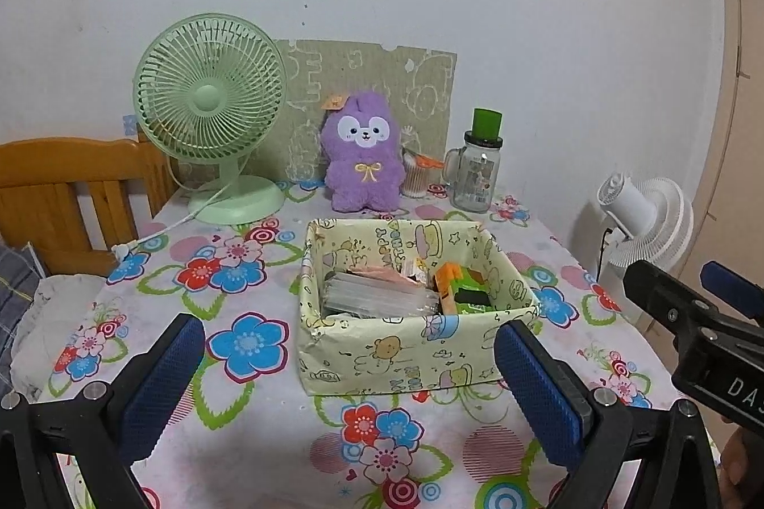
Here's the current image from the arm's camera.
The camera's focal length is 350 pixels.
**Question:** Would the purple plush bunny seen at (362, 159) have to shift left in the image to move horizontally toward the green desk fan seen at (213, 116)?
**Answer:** yes

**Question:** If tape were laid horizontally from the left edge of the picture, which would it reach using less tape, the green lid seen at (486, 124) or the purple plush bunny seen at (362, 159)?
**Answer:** the purple plush bunny

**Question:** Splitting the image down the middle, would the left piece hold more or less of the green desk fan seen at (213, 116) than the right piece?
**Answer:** more

